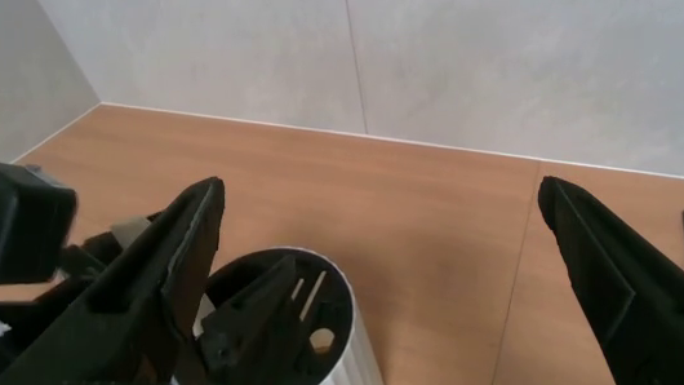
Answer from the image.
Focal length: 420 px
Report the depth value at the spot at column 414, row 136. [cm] 74.8 cm
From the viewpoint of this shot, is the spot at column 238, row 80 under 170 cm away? yes
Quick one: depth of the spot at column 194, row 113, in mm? 1012 mm
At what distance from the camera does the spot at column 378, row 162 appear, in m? 0.752 m
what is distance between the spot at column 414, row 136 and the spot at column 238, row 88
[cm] 39.1 cm
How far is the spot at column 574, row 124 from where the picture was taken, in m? 0.599 m
